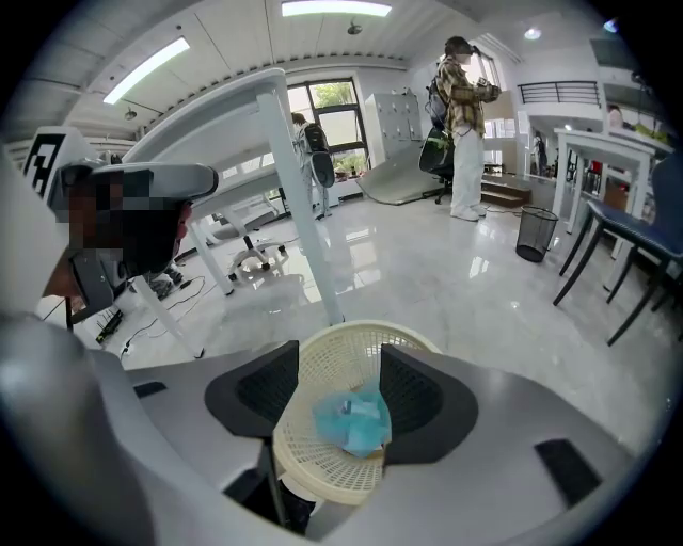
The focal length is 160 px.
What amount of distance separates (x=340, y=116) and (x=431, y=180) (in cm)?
219.6

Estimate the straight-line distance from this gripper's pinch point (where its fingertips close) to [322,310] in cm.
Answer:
61.6

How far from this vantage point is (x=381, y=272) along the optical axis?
0.860 m

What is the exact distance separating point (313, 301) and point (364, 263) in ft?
1.281

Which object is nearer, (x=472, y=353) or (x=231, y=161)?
(x=472, y=353)

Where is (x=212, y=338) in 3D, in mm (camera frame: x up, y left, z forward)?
(-363, 623, 656)

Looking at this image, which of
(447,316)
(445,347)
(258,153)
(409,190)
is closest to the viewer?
(445,347)

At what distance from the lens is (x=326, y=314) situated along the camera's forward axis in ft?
2.246

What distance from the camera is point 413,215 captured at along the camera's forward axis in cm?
152.2

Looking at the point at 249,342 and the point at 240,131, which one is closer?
the point at 240,131

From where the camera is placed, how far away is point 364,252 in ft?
3.625

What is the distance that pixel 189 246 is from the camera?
2721 mm

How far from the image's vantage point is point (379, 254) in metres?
1.035

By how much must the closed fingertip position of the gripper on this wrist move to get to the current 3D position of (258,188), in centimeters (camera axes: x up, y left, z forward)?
(27.6, 21.6, 30.2)

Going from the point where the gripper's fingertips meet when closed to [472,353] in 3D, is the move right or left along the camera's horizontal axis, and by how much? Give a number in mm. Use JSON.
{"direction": "right", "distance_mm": 427}

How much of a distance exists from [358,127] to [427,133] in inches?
54.27

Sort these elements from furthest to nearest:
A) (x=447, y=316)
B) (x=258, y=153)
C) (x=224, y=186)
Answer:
(x=258, y=153)
(x=447, y=316)
(x=224, y=186)

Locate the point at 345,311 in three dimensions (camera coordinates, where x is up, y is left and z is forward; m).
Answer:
(-0.194, -0.034, 0.674)

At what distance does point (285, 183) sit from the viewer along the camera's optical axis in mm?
343

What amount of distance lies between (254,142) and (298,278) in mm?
767

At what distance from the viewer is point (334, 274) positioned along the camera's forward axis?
94.6 cm

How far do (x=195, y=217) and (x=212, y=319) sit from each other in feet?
2.190

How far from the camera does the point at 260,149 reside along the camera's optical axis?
0.672 metres

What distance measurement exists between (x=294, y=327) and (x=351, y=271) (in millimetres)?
453

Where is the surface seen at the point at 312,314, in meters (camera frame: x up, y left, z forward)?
(-0.212, 0.111, 0.700)

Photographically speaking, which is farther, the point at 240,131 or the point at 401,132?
the point at 401,132

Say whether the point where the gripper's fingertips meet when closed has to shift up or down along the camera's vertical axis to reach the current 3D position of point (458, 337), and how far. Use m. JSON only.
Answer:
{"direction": "down", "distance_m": 0.185}
